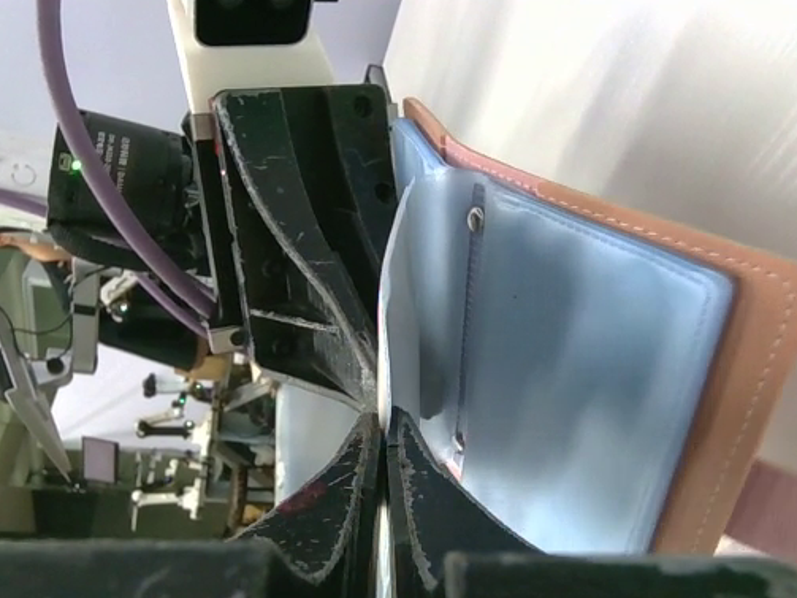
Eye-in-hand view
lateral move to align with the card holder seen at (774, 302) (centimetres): right: 6.3
